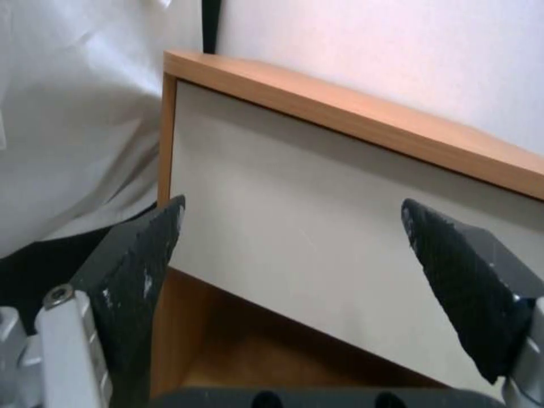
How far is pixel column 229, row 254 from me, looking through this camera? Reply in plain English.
The depth is 26.3cm.

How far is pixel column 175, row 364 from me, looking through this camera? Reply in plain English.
The depth is 38.4cm.

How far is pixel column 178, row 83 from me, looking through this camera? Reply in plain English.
The depth is 22.8cm.

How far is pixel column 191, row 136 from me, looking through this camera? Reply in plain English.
The depth is 24.0cm.

